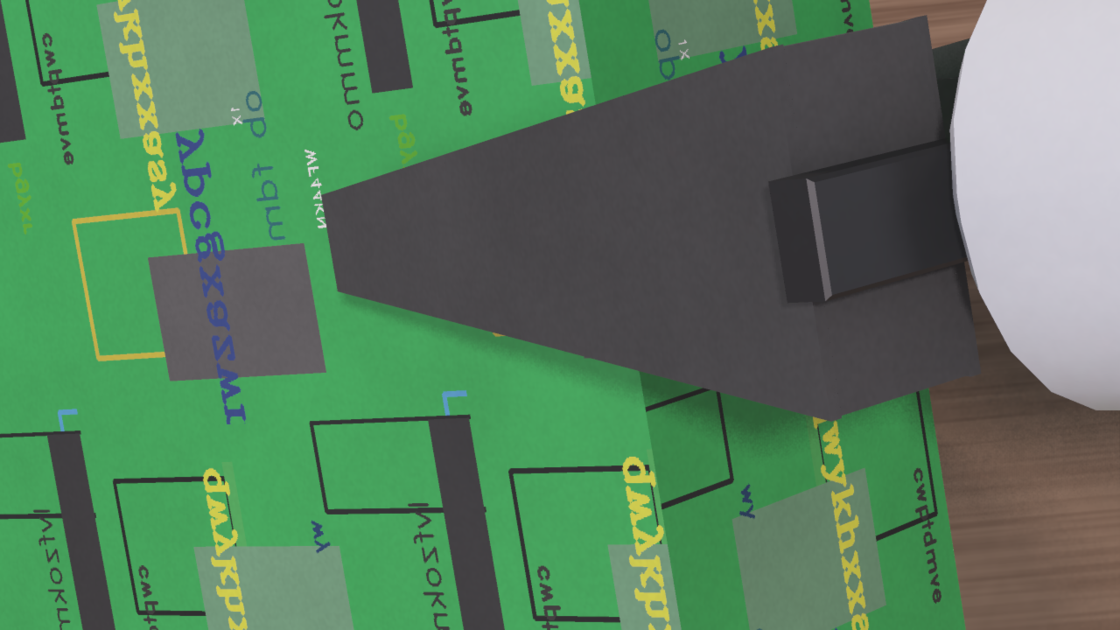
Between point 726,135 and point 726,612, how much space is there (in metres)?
0.099

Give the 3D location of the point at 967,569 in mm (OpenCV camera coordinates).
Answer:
(78, 49, 635)

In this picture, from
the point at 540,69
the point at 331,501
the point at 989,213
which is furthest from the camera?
the point at 331,501

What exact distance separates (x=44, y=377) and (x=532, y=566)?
0.303 feet

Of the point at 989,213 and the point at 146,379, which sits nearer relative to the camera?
the point at 989,213

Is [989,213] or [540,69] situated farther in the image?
[540,69]

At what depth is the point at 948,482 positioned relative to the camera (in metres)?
0.660

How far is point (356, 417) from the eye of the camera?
433 mm

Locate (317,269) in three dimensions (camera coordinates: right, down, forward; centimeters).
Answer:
(-3.2, -0.6, 43.2)

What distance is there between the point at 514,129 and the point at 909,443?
75 mm

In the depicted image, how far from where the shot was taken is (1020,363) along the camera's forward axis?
2.267ft

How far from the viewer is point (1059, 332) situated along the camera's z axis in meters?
0.318

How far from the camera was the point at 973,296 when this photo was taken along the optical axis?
0.715 meters

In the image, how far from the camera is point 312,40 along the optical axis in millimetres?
425

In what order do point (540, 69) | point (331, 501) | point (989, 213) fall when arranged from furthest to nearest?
point (331, 501) > point (540, 69) > point (989, 213)

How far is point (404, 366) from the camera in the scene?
425 millimetres

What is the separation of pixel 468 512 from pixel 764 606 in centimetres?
4.0

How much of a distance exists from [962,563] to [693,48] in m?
0.248

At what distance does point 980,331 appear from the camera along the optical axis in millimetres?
704

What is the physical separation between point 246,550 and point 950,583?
9.6 cm

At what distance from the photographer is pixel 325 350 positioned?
0.434 metres

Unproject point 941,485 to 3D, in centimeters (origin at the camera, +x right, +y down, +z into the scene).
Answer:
(5.1, 2.3, 44.6)
